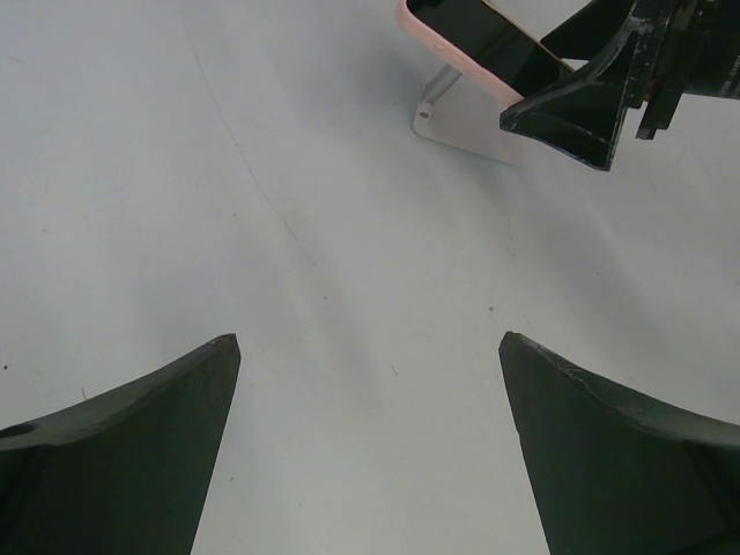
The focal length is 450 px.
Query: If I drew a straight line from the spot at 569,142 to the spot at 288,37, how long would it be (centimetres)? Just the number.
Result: 29.7
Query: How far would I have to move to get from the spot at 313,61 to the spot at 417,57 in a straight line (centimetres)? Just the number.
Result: 10.6
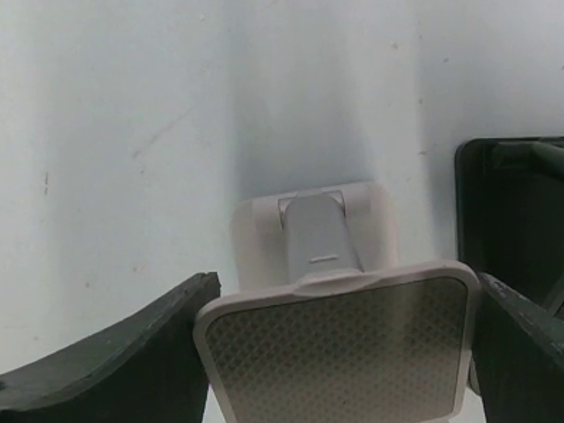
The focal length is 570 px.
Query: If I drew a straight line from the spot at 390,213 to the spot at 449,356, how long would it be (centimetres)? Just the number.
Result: 11.8
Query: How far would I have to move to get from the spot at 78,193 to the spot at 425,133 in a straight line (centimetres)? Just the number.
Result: 15.3
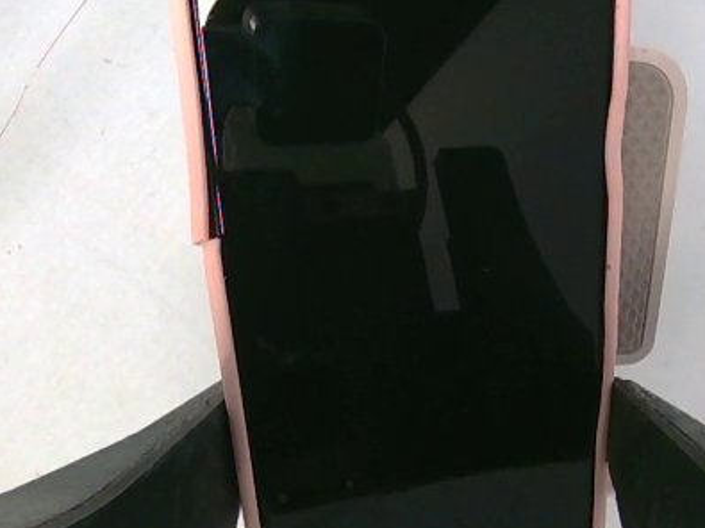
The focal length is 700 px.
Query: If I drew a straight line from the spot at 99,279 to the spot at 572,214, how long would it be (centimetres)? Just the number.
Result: 19.1
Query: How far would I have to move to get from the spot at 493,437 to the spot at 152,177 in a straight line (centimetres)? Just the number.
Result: 18.4
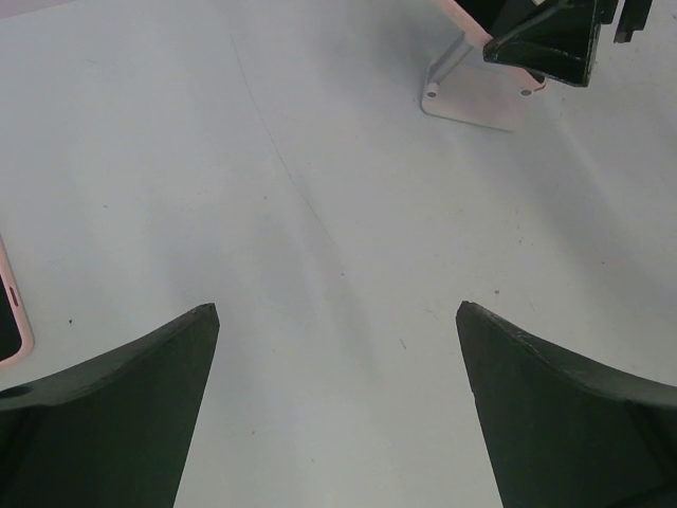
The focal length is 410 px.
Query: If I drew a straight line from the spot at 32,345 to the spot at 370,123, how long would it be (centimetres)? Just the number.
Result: 37.7
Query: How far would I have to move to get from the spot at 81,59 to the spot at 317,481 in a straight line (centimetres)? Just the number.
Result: 47.5
